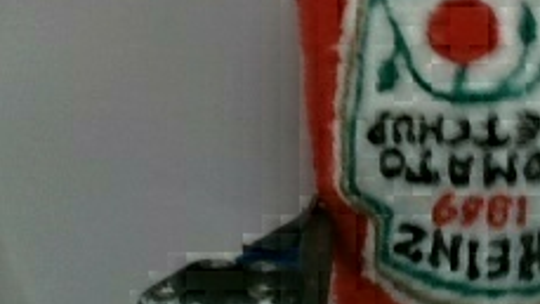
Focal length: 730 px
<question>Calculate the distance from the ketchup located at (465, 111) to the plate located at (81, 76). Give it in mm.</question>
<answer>98 mm</answer>
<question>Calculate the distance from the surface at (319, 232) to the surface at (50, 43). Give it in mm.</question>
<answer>88 mm</answer>
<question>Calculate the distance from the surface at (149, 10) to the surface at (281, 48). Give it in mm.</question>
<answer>34 mm</answer>
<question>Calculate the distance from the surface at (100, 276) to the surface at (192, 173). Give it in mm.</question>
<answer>36 mm</answer>
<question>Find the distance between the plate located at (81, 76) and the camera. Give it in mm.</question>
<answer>189 mm</answer>
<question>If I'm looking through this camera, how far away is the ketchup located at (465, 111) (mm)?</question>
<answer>143 mm</answer>
